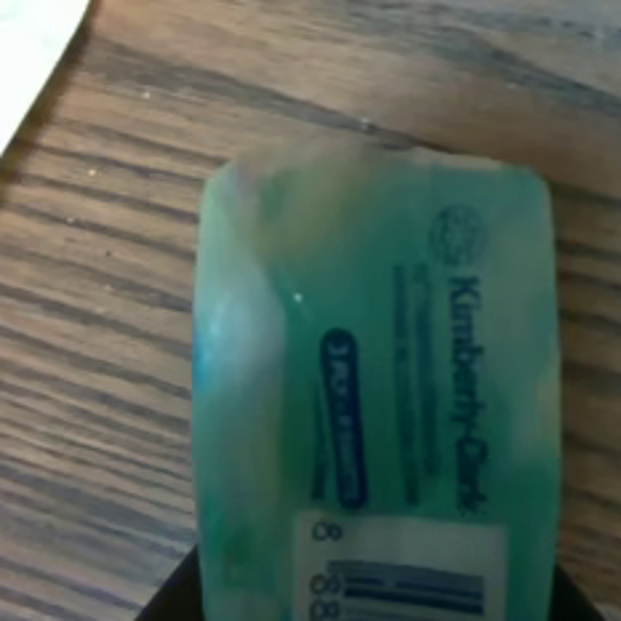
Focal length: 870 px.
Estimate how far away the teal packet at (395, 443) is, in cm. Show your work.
True size ≈ 2.8 cm
Endpoints: (193, 443), (558, 443)
Size in the image = 558 - 193 = 365 px
Distance = focal length · true size / size in the image = 870 · 2.8 / 365 = 6.7 cm
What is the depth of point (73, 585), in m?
0.122
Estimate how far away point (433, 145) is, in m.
0.110
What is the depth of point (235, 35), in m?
0.114
